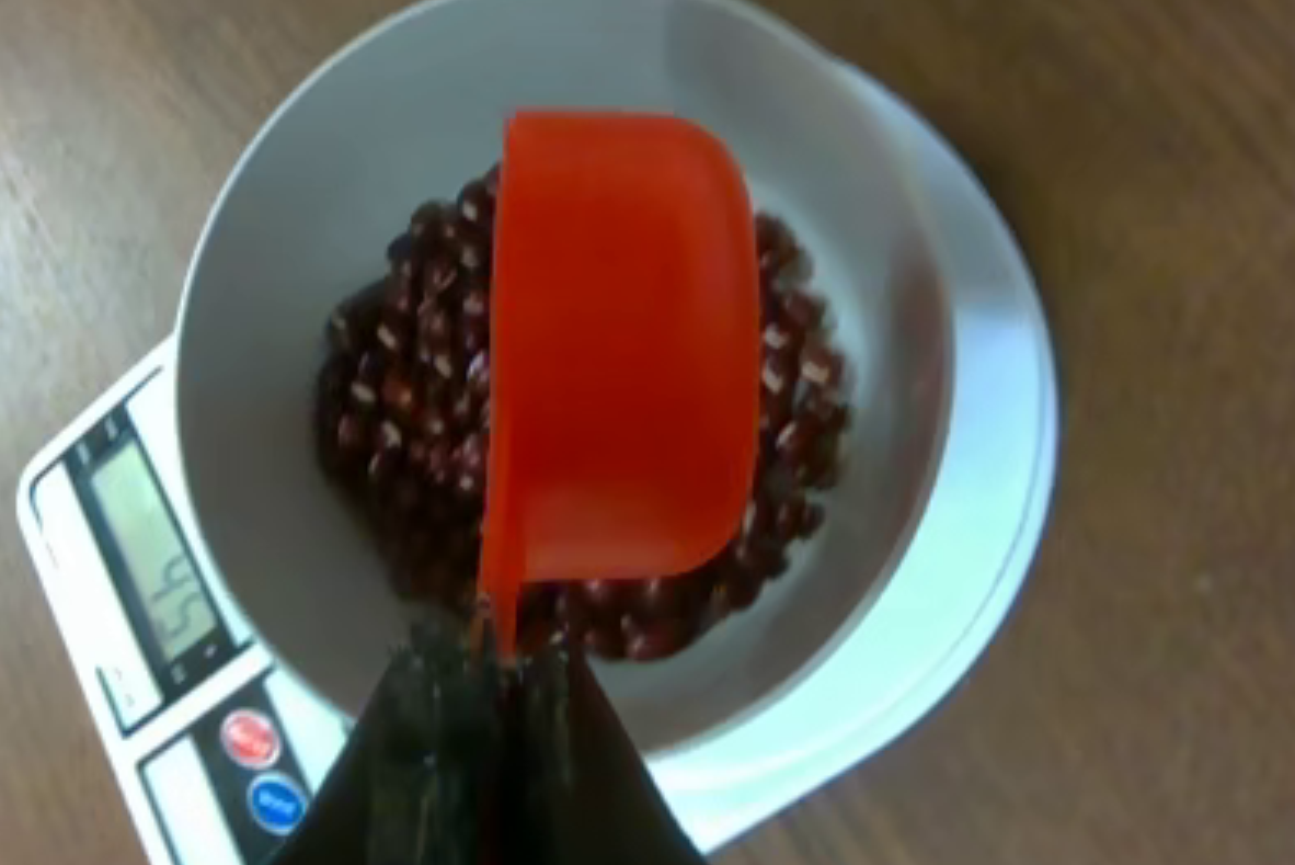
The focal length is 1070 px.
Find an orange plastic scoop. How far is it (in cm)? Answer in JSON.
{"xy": [622, 452], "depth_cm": 11.4}
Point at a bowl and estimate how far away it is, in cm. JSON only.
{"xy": [576, 37], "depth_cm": 17.9}
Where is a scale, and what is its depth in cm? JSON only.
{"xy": [221, 735], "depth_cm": 23.1}
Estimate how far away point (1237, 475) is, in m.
0.20
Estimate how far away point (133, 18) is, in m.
0.31
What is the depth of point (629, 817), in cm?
6.1
